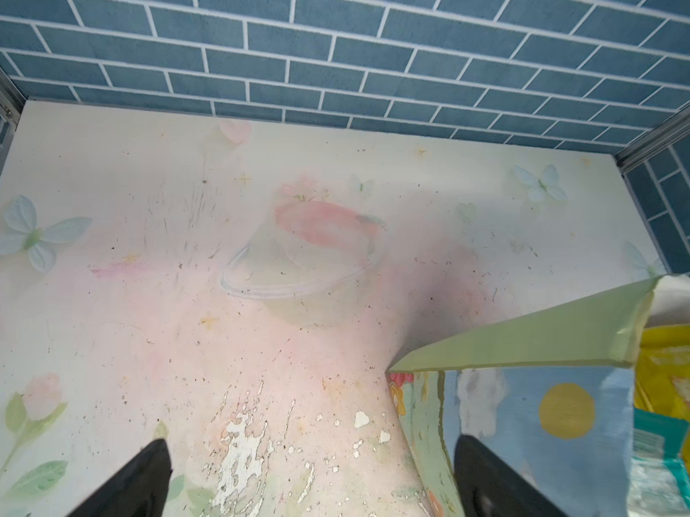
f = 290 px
Now find how far pixel (274, 66) is from pixel (648, 59).
A. 588 mm
B. 373 mm
A

What's the depth of pixel (330, 193) in this frame?
A. 489 mm
B. 301 mm
A

Find the real distance, not the image one, between pixel (14, 442) and pixel (544, 187).
A. 491 mm
B. 889 mm
B

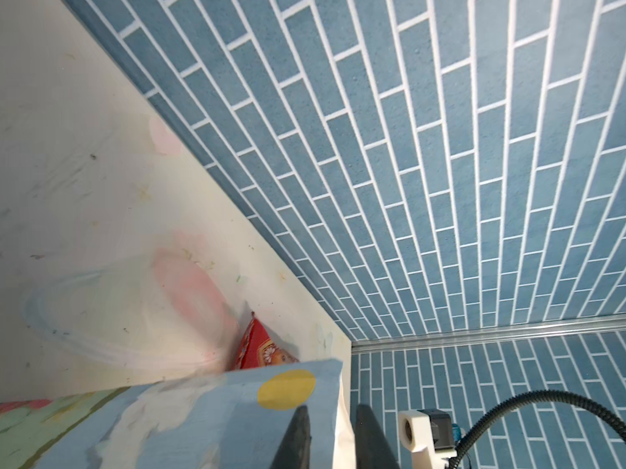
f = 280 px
Now find how far pixel (21, 360) is from pixel (444, 430).
A. 633 mm
B. 373 mm
B

What's the depth of pixel (215, 72) in this frame?
A. 378 mm
B. 558 mm
A

Find the real distance, not the image one, between pixel (449, 161) and pixel (442, 454).
A. 724 mm
B. 184 mm
C. 1438 mm
D. 365 mm
D

